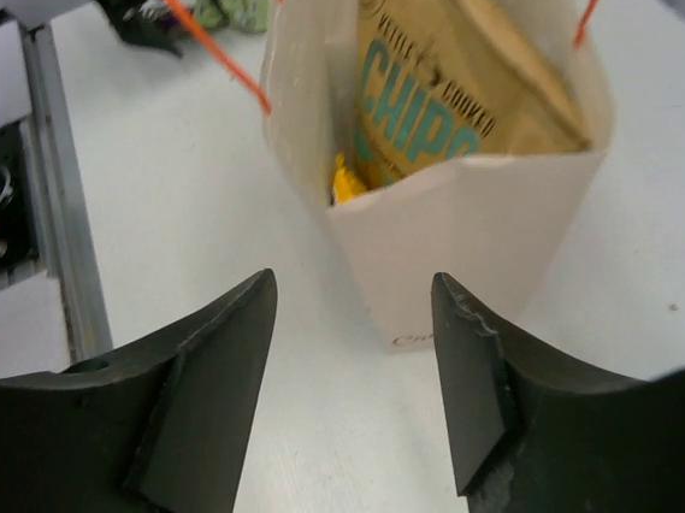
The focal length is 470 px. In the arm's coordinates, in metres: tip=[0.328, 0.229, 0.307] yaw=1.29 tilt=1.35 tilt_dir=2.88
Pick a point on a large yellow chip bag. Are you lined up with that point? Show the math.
Large yellow chip bag: at (454, 84)
Going straight down, the gripper lands at: (400, 399)
Error right in the image ≈ 0.043 m
Error up in the image ≈ 0.134 m
Image right, in the arm's axes = (cos(yaw), sin(yaw)) = (cos(1.29), sin(1.29)) = (0.277, 0.961)
Image up, in the arm's axes = (-sin(yaw), cos(yaw)) = (-0.961, 0.277)
Move = error right × image right + error up × image up = 0.043 × (0.277, 0.961) + 0.134 × (-0.961, 0.277) = (-0.117, 0.078) m
New position = tip + move = (0.328, 0.229) + (-0.117, 0.078) = (0.211, 0.307) m
Distance to move = √((-0.117)² + 0.078²) = 0.141 m
Lined up (within 0.02 m)? 0.141 ≥ 0.02, so no
